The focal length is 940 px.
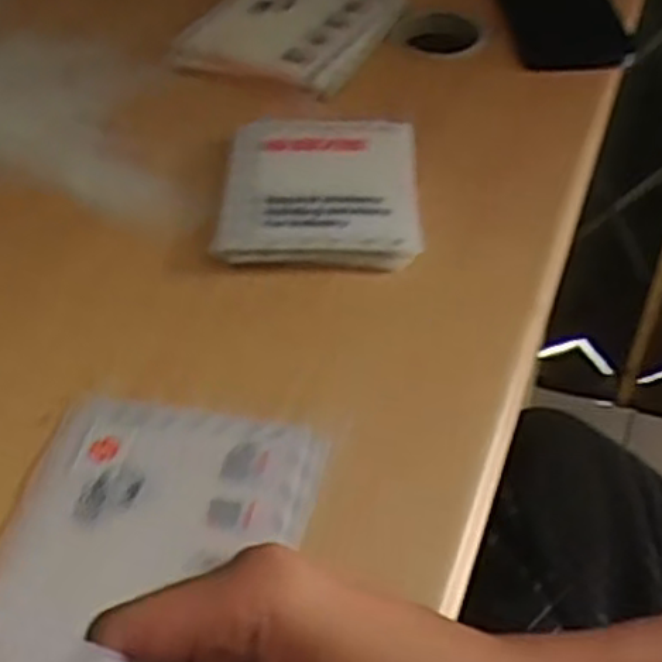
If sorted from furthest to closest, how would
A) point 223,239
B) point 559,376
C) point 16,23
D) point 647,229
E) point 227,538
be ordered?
point 559,376
point 647,229
point 16,23
point 223,239
point 227,538

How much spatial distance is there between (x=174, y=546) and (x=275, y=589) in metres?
0.146

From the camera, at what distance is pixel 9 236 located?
495 millimetres

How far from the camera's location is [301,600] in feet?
0.783

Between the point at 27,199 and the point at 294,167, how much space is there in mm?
146

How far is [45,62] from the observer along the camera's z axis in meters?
0.589

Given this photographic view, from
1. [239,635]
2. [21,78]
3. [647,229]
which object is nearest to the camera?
[239,635]

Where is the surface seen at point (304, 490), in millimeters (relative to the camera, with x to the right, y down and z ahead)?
(-11, 66, 390)

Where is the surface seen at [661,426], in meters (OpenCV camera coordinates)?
(0.480, 0.139, 1.362)

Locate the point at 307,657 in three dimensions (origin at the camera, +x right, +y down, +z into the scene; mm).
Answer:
(-6, 81, 233)

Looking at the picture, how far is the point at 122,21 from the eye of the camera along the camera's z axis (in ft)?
2.322

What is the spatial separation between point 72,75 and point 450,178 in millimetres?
244

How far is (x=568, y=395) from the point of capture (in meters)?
1.407

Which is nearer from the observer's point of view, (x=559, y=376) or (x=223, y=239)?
(x=223, y=239)

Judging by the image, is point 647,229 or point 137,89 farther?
point 647,229

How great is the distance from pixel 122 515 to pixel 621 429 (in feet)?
3.609

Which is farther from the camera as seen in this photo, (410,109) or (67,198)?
(410,109)

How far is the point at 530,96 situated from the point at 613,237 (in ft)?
2.229

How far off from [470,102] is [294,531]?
0.324 meters

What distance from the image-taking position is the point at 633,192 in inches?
45.35

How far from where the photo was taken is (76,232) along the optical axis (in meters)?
0.491

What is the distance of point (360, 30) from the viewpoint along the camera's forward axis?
0.626 metres

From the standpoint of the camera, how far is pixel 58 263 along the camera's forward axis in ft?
1.573
